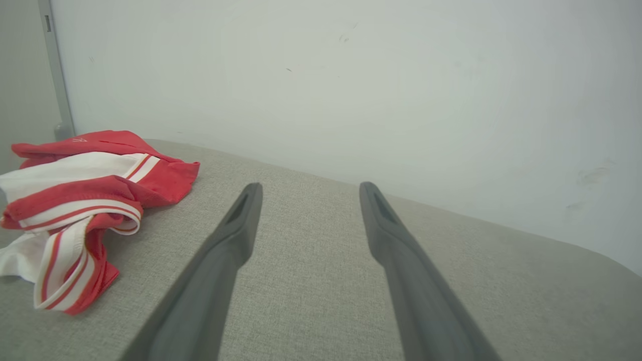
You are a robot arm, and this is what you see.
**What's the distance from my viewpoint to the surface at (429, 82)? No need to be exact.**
0.56 m

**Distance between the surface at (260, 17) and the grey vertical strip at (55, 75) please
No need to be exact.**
0.58 m

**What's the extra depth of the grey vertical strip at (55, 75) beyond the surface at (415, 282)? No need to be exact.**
0.55 m

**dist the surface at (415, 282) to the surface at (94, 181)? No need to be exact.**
0.27 m

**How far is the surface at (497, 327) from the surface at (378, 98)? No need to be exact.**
0.48 m

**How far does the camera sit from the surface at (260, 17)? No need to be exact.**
0.54 m

